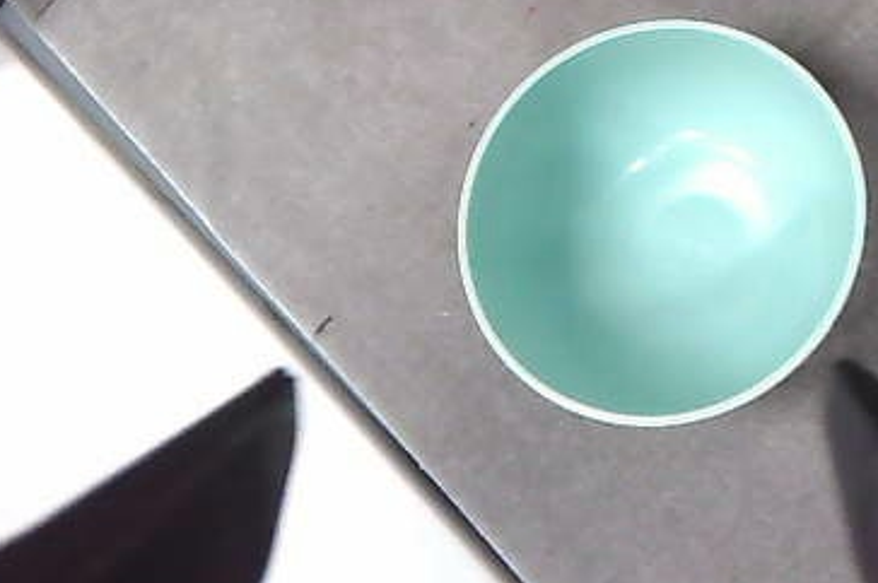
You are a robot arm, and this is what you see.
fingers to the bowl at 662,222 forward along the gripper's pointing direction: 22.6 cm
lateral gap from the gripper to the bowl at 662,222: 3.4 cm to the right
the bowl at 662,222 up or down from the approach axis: down
